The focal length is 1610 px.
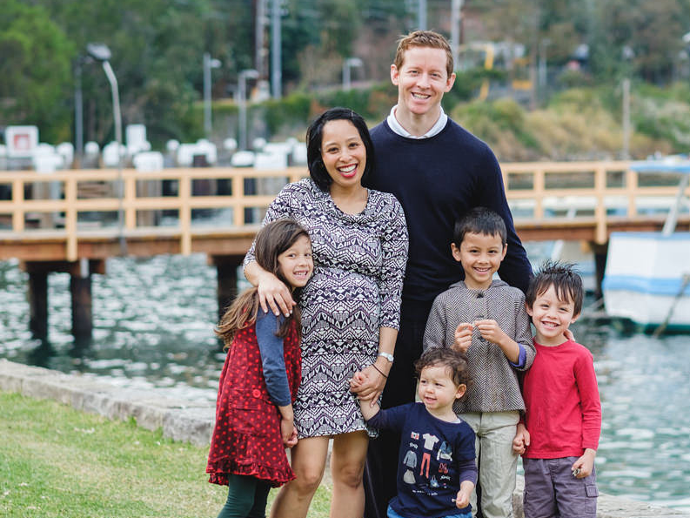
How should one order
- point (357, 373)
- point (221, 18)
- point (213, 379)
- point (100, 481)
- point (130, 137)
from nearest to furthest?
point (357, 373), point (100, 481), point (213, 379), point (130, 137), point (221, 18)

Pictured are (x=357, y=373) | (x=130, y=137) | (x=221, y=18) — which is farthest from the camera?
(x=221, y=18)

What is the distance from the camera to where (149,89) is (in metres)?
58.8

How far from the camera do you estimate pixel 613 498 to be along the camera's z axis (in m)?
7.53

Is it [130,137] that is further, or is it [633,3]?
[633,3]

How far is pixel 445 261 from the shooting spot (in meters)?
5.85

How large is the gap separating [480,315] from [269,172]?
19770mm

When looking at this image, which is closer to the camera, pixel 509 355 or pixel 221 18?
pixel 509 355

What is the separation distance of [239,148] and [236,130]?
4.01 metres

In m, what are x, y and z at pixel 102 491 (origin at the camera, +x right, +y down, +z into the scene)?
(-1.19, 1.14, 7.92)

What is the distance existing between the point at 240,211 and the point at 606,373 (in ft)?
23.7

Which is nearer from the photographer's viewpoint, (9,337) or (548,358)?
(548,358)

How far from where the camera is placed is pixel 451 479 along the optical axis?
5637 millimetres

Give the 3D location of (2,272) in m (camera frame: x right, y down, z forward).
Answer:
(-7.56, 0.31, 35.82)

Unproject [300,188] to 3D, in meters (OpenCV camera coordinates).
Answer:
(-0.16, -0.25, 5.69)

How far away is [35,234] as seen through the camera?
2320 centimetres

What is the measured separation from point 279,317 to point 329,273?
0.24 meters

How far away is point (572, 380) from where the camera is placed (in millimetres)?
5731

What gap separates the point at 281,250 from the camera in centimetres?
551

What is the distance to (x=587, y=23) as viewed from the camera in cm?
7455

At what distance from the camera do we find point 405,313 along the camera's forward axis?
19.2 ft

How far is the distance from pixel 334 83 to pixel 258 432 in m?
67.6

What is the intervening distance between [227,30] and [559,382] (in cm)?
6772
